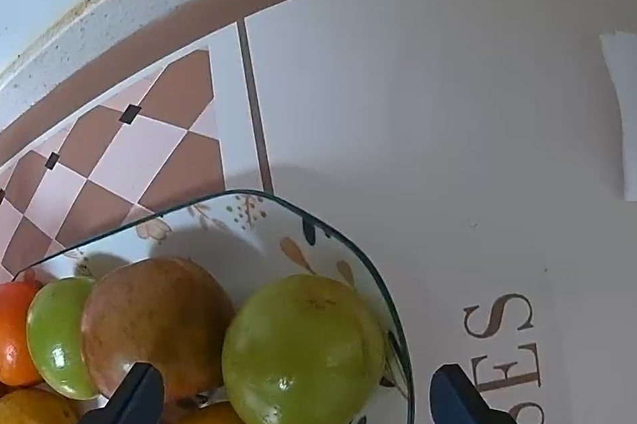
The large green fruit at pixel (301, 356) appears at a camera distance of 11 centimetres.
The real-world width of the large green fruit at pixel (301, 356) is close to 6 centimetres.
